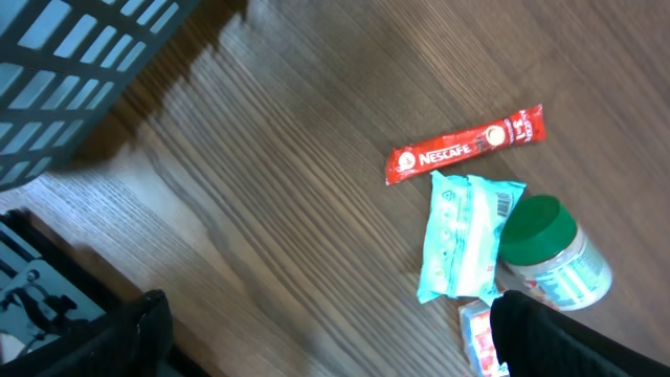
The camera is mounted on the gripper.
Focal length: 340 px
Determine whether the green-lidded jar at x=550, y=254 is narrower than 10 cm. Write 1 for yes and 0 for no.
1

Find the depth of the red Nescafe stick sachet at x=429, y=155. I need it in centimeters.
Roughly 30.6 cm

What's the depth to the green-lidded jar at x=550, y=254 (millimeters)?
Roughly 269 mm

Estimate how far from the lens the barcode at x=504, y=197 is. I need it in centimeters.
Roughly 29.4 cm

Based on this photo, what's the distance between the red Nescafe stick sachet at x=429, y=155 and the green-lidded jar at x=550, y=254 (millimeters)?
Roughly 125 mm

